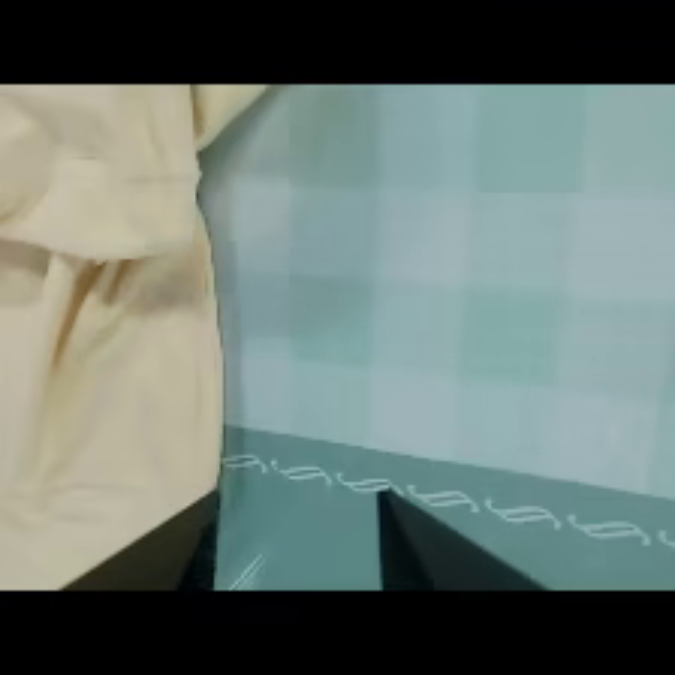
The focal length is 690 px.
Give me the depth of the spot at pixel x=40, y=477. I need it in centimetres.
38.9

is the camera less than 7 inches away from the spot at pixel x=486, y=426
No

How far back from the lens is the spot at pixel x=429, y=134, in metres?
0.281

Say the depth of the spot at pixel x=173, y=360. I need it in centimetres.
35.1

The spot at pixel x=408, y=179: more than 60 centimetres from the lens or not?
No

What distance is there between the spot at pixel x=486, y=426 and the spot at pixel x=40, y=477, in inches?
9.6

